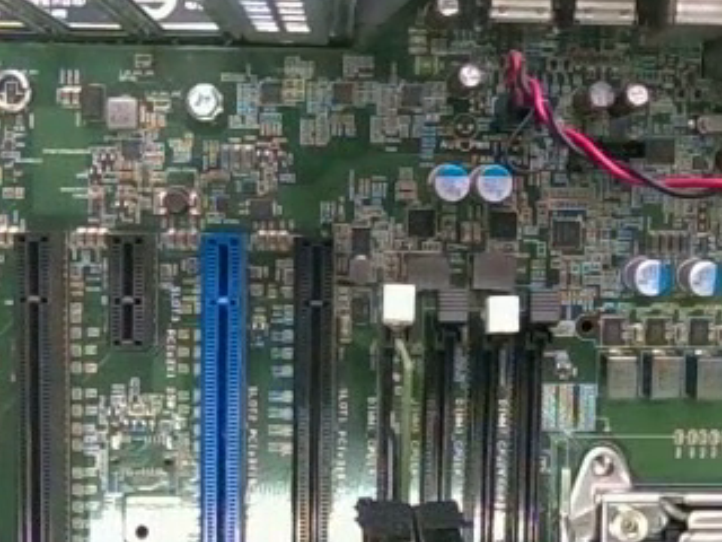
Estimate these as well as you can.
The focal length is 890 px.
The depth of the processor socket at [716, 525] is 204 mm.
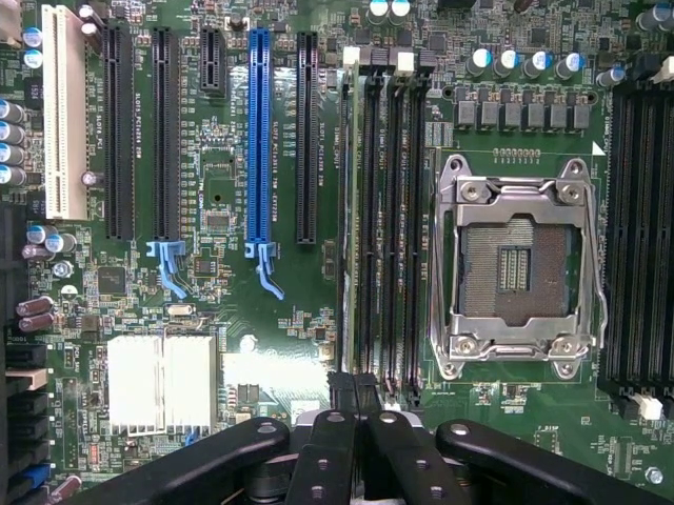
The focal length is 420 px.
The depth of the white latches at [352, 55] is 165 mm.
